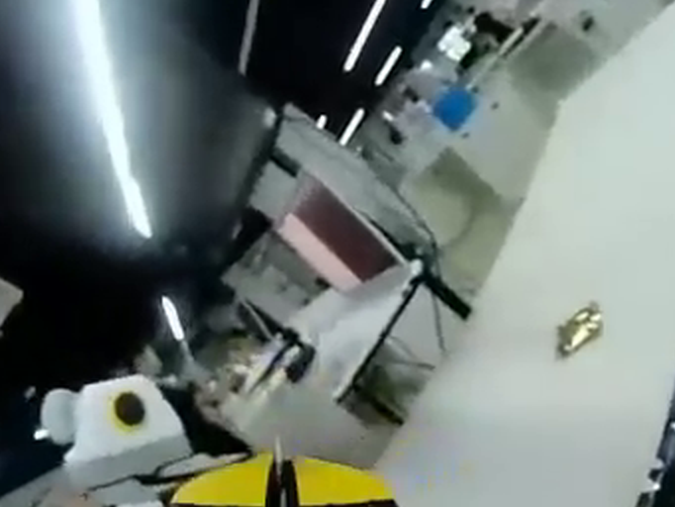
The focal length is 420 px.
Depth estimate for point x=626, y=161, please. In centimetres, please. 52.7cm or so.
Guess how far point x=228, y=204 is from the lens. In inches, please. 32.1in.
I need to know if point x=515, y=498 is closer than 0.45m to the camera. Yes
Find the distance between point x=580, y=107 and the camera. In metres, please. I'd estimate 0.863m.
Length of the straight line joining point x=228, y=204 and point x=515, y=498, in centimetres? 70.9cm or so.
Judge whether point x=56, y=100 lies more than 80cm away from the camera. Yes
